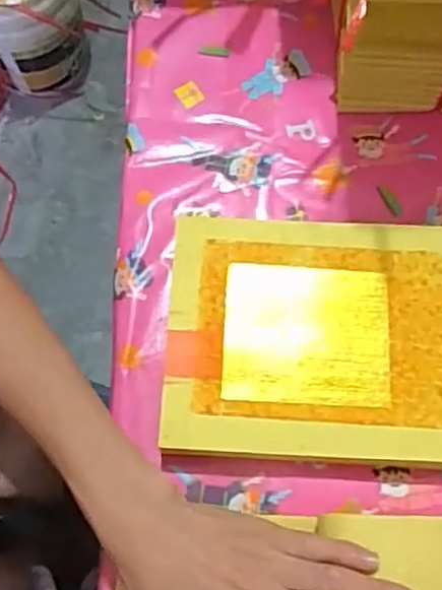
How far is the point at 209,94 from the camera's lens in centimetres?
53.8

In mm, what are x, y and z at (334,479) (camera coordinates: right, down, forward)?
(75, 122, 449)

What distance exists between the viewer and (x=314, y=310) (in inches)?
17.94

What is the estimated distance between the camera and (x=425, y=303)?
0.458 metres

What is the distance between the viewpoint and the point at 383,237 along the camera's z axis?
47.0cm

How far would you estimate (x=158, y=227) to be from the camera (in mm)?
501

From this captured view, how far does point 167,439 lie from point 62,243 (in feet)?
3.127

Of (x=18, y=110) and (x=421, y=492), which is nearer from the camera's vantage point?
(x=421, y=492)

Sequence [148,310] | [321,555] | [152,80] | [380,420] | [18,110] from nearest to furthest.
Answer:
1. [321,555]
2. [380,420]
3. [148,310]
4. [152,80]
5. [18,110]

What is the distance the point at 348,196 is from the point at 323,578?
0.270 m

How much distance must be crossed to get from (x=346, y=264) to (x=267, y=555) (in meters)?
0.198

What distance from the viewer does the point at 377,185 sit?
1.678 feet

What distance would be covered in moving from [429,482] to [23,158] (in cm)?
115.4

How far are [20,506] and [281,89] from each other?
38.0 cm

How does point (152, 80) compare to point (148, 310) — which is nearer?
point (148, 310)

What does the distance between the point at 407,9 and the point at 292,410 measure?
0.857 ft

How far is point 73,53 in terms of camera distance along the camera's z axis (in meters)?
1.330

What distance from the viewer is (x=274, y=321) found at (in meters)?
0.452

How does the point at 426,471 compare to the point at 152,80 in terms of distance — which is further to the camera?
the point at 152,80

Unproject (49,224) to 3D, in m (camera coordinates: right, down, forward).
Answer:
(-0.341, -0.139, 1.330)

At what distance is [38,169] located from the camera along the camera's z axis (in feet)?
4.531

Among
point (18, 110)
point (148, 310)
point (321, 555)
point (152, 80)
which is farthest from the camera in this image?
point (18, 110)

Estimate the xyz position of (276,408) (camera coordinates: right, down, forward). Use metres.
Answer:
(0.036, 0.073, 0.436)
